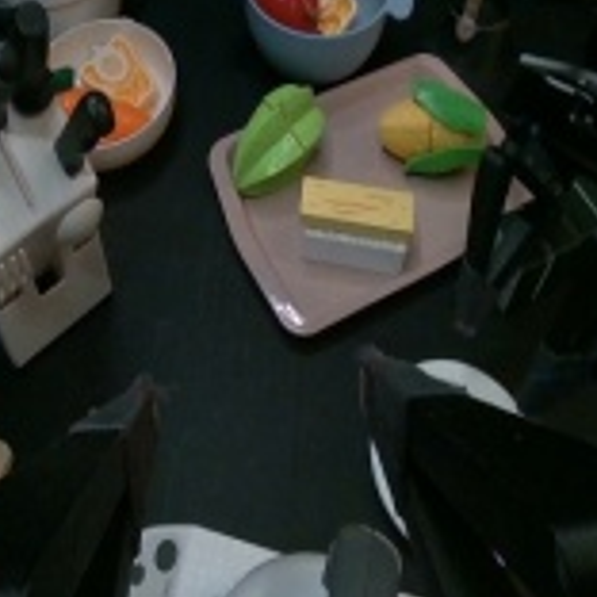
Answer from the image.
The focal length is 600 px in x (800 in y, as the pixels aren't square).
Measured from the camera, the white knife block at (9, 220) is twenty-nine centimetres away.
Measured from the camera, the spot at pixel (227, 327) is thirty-nine centimetres away.
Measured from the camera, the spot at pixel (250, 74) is forty-nine centimetres away.
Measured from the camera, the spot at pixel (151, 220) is forty-two centimetres away.
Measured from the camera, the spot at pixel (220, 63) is fifty centimetres away.
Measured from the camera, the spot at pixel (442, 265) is forty-one centimetres away.
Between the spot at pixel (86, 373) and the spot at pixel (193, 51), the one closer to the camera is the spot at pixel (86, 373).
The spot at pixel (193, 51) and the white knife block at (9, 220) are twenty-six centimetres apart.
